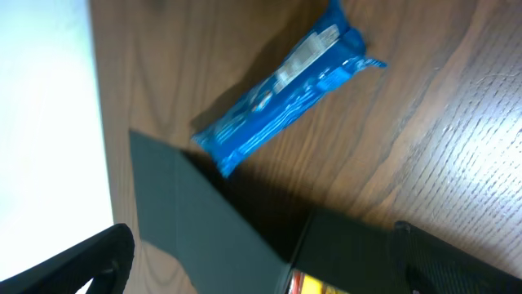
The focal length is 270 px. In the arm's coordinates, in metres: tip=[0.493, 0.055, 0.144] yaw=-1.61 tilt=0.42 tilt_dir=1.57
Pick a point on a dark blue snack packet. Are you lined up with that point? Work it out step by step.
Dark blue snack packet: at (325, 60)
Spot straight below the gripper: (334, 116)
Offset right in the image: about -0.004 m
Offset up in the image: about 0.049 m
Image right, in the arm's axes = (cos(yaw), sin(yaw)) = (cos(-1.61), sin(-1.61)) = (-0.039, -0.999)
Image up, in the arm's axes = (-sin(yaw), cos(yaw)) = (0.999, -0.039)
Move = offset right * image right + offset up * image up = -0.004 * (-0.039, -0.999) + 0.049 * (0.999, -0.039) = (0.049, 0.002) m
New position = tip + move = (0.493, 0.055) + (0.049, 0.002) = (0.542, 0.057) m
Distance to move = sqrt(0.049^2 + 0.002^2) = 0.049 m
Lined up (within 0.02 m)? 0.049 >= 0.02, so no
